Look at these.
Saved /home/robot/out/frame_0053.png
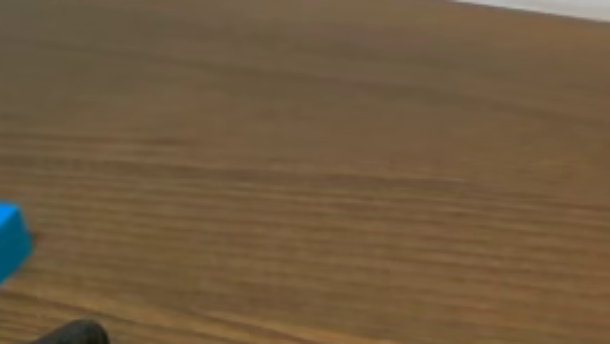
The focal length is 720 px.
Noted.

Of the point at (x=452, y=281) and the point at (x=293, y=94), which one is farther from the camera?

The point at (x=293, y=94)

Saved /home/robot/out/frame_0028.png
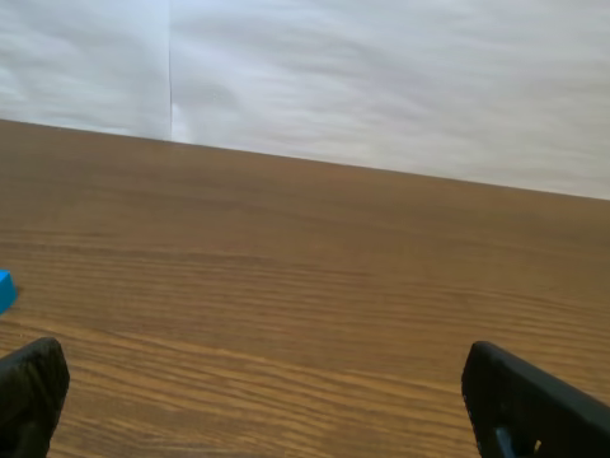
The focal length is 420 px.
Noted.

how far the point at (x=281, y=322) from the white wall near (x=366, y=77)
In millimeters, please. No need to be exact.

~373 millimeters

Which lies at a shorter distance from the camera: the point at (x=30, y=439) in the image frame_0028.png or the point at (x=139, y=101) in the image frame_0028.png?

The point at (x=30, y=439) in the image frame_0028.png

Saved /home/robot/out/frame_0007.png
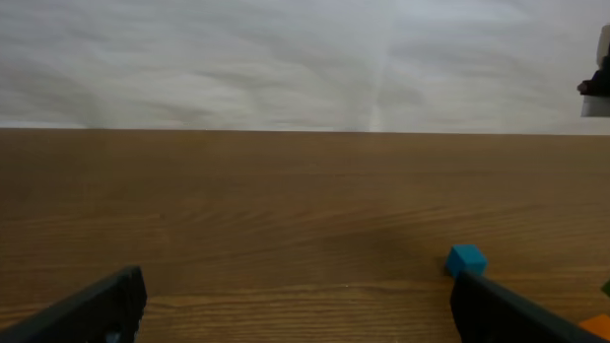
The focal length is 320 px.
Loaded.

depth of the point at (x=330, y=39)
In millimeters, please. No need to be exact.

~573 millimeters

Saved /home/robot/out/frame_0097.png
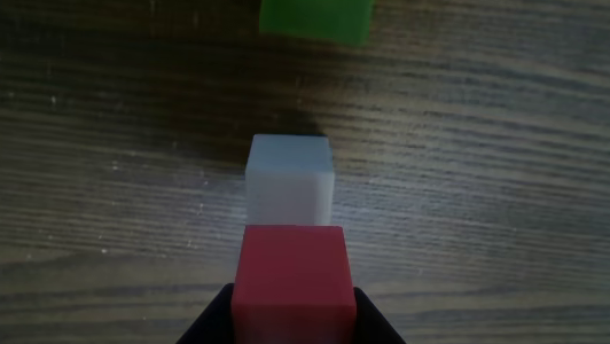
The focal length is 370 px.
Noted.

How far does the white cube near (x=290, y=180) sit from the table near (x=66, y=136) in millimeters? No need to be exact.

~82 millimeters

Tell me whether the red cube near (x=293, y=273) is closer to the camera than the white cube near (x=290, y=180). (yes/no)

Yes

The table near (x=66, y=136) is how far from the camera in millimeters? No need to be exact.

~125 millimeters

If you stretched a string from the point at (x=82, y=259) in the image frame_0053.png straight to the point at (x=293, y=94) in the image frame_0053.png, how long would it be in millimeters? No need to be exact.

~180 millimeters

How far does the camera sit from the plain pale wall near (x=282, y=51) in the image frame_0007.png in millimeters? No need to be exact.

~570 millimeters

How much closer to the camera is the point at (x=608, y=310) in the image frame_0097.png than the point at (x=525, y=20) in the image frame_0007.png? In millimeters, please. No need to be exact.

433 millimeters

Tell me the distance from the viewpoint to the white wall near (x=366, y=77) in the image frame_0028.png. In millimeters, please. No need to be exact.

~568 millimeters

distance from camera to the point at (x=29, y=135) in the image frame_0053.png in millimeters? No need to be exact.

~462 millimeters

